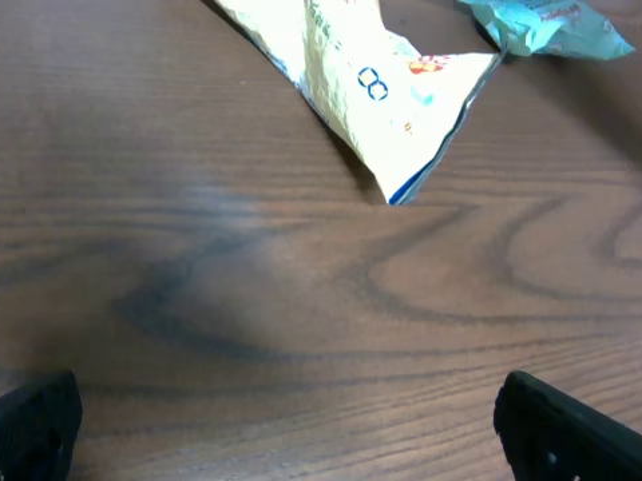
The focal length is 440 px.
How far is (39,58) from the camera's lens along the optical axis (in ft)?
0.721

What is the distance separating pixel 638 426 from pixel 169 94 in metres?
0.329

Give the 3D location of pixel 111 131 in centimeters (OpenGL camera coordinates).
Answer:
(-11.0, 5.7, -21.8)

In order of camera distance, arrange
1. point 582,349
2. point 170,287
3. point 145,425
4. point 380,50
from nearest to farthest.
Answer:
point 145,425 → point 170,287 → point 380,50 → point 582,349

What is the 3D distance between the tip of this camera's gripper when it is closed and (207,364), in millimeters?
108

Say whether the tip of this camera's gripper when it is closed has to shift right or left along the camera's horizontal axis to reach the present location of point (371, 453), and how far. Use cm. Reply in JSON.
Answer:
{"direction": "right", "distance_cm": 3.2}

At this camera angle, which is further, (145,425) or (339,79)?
(339,79)

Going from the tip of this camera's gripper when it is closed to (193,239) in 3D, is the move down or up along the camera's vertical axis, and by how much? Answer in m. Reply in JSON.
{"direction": "up", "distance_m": 0.034}

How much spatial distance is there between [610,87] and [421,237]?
0.896 feet

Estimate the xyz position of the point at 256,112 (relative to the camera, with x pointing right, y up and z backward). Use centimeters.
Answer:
(-3.9, 7.6, -25.6)

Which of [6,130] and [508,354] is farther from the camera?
[508,354]

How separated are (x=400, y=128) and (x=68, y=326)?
18.3cm

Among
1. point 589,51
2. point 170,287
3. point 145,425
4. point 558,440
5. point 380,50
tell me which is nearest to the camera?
point 558,440

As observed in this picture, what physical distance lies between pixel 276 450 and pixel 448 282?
13.3 cm

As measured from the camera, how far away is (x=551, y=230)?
0.994ft

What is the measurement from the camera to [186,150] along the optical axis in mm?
230

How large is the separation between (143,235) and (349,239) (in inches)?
4.29

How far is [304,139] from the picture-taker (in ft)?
0.854

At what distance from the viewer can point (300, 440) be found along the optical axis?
19.3cm

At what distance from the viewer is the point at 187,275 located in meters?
0.204

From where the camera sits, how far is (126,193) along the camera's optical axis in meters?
0.209

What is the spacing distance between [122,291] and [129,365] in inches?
1.30

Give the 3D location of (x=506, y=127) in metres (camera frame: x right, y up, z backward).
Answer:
(0.135, 0.083, -0.330)

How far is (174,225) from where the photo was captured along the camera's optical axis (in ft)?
0.692

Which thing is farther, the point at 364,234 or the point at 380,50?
the point at 364,234

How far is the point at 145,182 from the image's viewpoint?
8.43 inches

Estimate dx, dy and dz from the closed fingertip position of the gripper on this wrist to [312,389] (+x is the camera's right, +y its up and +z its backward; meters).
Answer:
(0.004, -0.036, -0.109)
